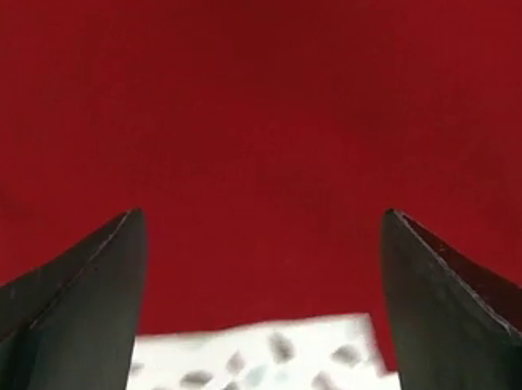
sideways alignment to the red cloth at (265, 0) ... Right 0.001 m
forward distance from fingertips along the approach axis to the red cloth at (265, 0) ... 0.118 m
